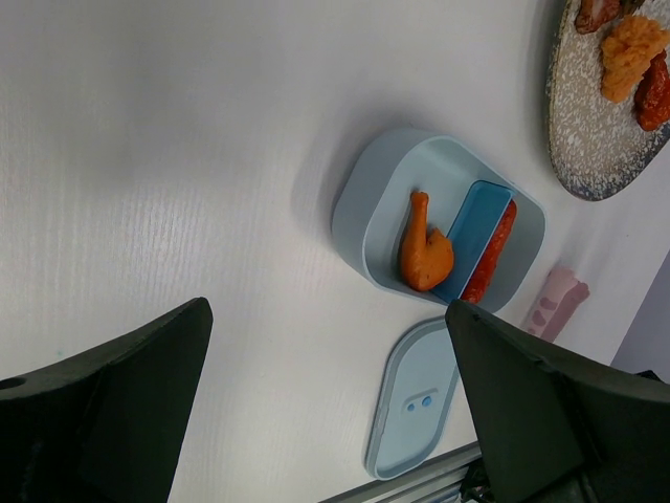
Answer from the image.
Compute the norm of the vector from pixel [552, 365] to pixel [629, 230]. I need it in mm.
553 mm.
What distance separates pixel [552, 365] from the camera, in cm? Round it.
8 cm.
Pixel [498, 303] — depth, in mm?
345 mm.
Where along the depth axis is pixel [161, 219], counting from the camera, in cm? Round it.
21 cm.
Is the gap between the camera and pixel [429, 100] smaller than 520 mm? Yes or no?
Yes.
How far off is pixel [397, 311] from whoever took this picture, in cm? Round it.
34 cm.
